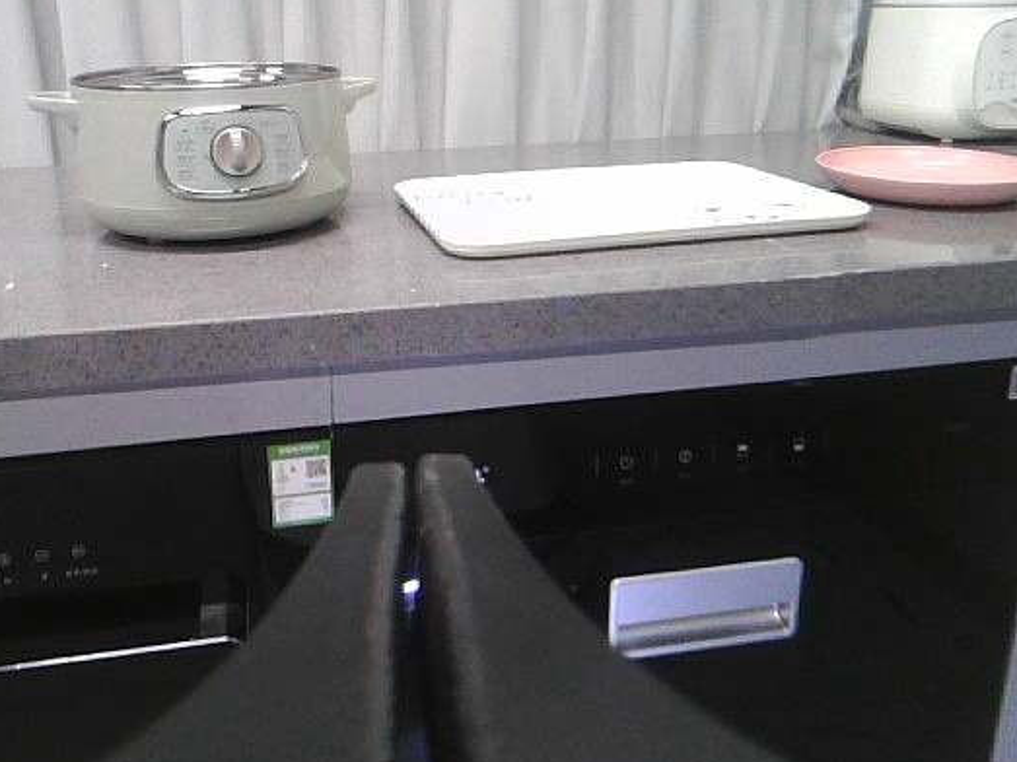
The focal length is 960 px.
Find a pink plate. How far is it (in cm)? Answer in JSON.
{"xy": [946, 185], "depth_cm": 85.2}
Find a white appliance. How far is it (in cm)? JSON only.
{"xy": [955, 61], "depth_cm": 115.7}
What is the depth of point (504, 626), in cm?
7.9
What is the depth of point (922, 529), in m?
0.807
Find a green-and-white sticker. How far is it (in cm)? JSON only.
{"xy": [302, 492], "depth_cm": 69.4}
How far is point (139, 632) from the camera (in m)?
0.690
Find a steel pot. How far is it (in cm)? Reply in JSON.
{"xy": [189, 148], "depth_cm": 75.6}
